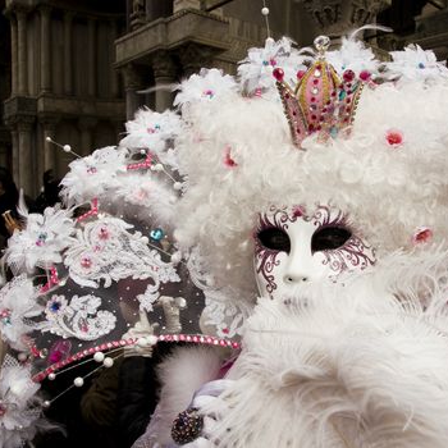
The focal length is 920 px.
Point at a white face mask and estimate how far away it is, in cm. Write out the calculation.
Pixel: (305, 248)
Edges: (254, 256), (364, 241)
Apparent span = sqrt((364 - 254)^2 + (256 - 241)^2) = 111 px
Real span ≈ 15.2 cm
Distance = focal length * real span / apparent span = 920 * 15.2 / 111 = 126.0 cm
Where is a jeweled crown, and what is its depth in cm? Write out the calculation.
Pixel: (320, 97)
Edges: (297, 146), (329, 39)
Apparent span = sqrt((329 - 297)^2 + (146 - 39)^2) = 112 px
Real span ≈ 15.7 cm
Distance = focal length * real span / apparent span = 920 * 15.7 / 112 = 129.0 cm
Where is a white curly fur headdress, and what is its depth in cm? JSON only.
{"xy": [339, 170], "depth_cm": 125.6}
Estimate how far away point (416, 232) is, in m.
1.285
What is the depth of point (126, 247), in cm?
151.0
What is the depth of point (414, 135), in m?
1.280
